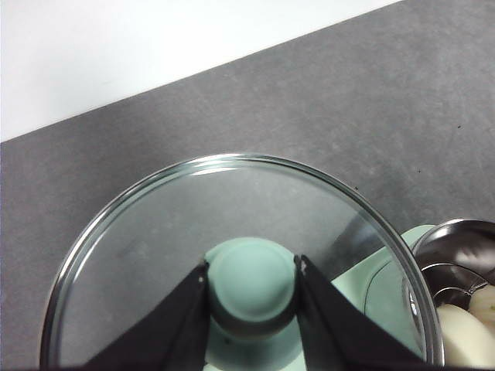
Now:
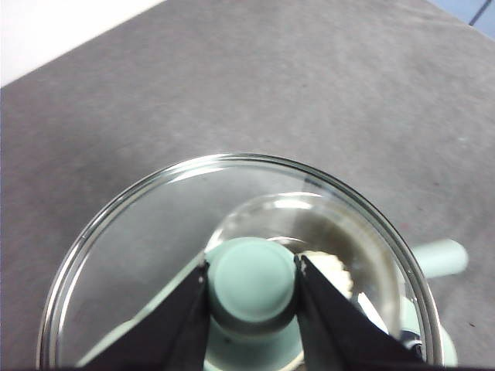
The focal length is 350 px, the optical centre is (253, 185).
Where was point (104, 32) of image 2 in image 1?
[279, 44]
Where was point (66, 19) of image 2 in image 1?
[258, 28]
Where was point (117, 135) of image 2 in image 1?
[282, 137]
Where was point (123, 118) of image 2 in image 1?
[289, 123]
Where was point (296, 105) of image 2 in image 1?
[450, 143]
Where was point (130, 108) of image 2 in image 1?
[295, 115]
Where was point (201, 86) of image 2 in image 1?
[360, 108]
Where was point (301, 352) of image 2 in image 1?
moved
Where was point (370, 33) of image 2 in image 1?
out of view
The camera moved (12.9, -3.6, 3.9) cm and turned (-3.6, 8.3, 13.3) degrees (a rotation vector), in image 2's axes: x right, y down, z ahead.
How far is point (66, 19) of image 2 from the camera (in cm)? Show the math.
In image 1: (258, 28)
Lens distortion: small
With the camera's turn undone = (258, 28) rotated by (3.6, -8.3, -13.3) degrees = (166, 7)
Shift in x = 166 - 66 = 100 px
Pixels from centre = 166 - 253 = -87 px
Depth = (focal length * move right - pixels from centre * move ahead) / shift = (350 * 12.9 - (-87) * 3.9) / 100 = (4515 - (-339.3)) / 100 = 4854.3 / 100 = 48.5 cm
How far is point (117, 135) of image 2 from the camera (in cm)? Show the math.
In image 1: (282, 137)
Lens distortion: small
With the camera's turn undone = (282, 137) rotated by (3.6, -8.3, -13.3) degrees = (217, 115)
Shift in x = 217 - 117 = 100 px
Pixels from centre = 217 - 253 = -36 px
Depth = (focal length * move right - pixels from centre * move ahead) / shift = (350 * 12.9 - (-36) * 3.9) / 100 = (4515 - (-140.4)) / 100 = 4655.4 / 100 = 46.6 cm
